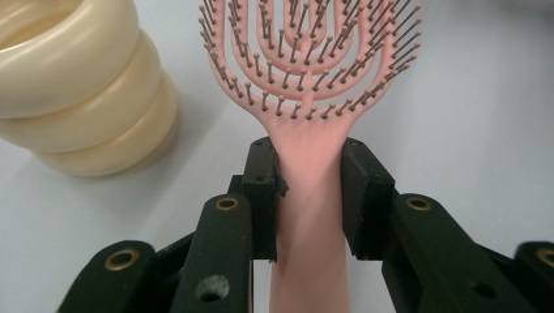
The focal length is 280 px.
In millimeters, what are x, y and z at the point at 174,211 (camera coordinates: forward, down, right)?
(188, 37, -68)

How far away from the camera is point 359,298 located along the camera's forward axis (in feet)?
0.519

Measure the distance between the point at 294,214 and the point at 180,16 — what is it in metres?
0.279

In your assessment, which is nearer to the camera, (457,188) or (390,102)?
(457,188)

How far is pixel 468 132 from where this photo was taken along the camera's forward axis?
20.6 centimetres

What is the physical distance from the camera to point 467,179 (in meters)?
0.189

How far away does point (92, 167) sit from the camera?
18.1 cm

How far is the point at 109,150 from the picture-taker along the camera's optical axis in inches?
6.96

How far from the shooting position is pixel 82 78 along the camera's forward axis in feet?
0.443

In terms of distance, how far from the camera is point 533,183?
18.6 centimetres

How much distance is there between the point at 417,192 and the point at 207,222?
162mm

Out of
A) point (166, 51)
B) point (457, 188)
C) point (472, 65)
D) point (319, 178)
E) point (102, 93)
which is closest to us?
point (319, 178)

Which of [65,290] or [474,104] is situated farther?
[474,104]

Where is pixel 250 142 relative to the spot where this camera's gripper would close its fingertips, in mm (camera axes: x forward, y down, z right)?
(99, -12, -30)

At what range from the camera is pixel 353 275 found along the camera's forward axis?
0.164 meters

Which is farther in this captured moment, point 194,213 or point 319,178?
point 194,213

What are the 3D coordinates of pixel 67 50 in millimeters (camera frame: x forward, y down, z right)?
(127, -48, -95)

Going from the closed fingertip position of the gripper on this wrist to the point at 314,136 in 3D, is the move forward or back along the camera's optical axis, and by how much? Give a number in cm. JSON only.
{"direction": "back", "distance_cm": 2.0}

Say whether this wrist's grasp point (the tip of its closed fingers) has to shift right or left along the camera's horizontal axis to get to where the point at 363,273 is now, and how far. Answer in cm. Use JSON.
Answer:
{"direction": "right", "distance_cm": 4.1}

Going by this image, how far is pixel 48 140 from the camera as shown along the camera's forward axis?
0.508 ft

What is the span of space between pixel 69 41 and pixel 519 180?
27.1 centimetres

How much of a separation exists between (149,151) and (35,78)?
81 millimetres

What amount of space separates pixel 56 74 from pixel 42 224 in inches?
4.57

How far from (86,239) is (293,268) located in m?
0.159

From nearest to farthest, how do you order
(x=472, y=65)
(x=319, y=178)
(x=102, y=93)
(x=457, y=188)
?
1. (x=319, y=178)
2. (x=102, y=93)
3. (x=457, y=188)
4. (x=472, y=65)

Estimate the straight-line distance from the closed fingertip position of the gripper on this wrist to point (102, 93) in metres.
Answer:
0.116

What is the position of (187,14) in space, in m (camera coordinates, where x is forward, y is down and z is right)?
(0.288, -0.145, -0.092)
